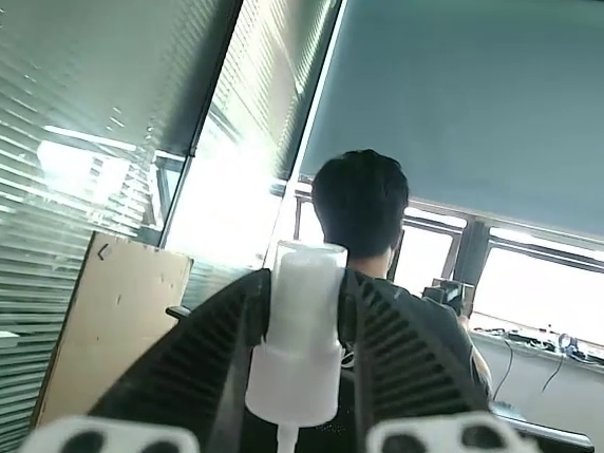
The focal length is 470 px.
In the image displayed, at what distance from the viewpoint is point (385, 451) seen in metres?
0.076

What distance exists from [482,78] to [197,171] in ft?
4.472

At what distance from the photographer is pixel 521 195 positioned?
6.097ft

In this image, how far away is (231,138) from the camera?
58.88 inches

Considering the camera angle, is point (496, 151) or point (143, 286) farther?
point (496, 151)

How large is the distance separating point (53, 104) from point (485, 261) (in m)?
1.745

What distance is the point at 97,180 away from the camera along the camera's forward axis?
103.1 centimetres

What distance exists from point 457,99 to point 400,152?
0.334 metres

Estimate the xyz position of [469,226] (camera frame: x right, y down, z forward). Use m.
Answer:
(0.756, 0.000, 2.129)

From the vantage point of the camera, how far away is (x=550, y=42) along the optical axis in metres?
1.995

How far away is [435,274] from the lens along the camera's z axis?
2.172m

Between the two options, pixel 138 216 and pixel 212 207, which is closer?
pixel 138 216

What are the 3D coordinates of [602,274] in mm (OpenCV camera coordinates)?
(1224, 194, 1909)

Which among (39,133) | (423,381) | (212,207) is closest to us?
(423,381)

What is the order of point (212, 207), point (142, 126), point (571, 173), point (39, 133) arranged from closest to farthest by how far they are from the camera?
1. point (39, 133)
2. point (142, 126)
3. point (212, 207)
4. point (571, 173)

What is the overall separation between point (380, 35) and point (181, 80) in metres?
1.347

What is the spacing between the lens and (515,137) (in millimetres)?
1926

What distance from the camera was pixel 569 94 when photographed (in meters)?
1.906

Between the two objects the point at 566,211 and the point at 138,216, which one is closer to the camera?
the point at 138,216

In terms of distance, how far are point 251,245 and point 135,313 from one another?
706 mm

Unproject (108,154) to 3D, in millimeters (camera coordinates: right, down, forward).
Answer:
(-418, -155, 1046)

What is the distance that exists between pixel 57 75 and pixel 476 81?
170.5 centimetres

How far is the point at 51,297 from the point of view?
0.975m
